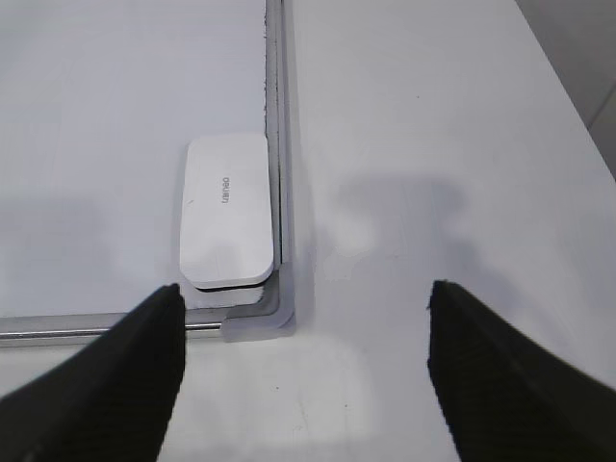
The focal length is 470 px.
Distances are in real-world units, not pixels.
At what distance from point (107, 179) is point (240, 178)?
10.7 cm

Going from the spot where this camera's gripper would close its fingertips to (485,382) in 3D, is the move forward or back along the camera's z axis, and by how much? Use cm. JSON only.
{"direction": "back", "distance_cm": 3.4}

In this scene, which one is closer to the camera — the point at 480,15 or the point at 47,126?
the point at 47,126

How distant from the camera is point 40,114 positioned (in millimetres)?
410

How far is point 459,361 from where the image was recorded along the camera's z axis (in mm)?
99

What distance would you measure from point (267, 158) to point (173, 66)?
158 millimetres

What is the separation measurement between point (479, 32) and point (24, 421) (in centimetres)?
52.1

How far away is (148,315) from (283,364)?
0.206m

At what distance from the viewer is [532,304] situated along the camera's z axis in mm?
318

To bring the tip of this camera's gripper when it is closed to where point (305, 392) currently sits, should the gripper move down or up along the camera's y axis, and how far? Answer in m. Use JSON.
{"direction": "down", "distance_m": 0.081}

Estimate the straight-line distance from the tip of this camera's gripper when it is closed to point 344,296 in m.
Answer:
0.200

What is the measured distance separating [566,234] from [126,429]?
0.345 meters

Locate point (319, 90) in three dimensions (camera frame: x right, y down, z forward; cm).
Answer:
(0.8, -11.3, 43.6)

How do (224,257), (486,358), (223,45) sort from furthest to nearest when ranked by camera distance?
(223,45) → (224,257) → (486,358)

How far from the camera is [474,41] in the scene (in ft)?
1.577

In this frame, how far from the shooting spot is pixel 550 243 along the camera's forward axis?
0.345 metres

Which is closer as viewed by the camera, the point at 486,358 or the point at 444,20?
the point at 486,358

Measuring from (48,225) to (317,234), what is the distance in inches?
7.63

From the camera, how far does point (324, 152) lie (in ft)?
1.284

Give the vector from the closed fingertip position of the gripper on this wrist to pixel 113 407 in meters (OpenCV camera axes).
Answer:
(-0.032, 0.007, -0.041)

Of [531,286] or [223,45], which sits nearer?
[531,286]

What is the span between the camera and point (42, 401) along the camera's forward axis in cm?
7.2

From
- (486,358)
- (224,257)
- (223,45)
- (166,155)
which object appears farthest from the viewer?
(223,45)

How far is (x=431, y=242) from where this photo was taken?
1.127ft

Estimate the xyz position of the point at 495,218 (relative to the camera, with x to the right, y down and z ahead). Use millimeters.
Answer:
(139, 4, 357)

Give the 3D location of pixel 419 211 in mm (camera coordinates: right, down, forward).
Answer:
(83, -2, 359)

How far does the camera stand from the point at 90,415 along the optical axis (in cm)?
7.2
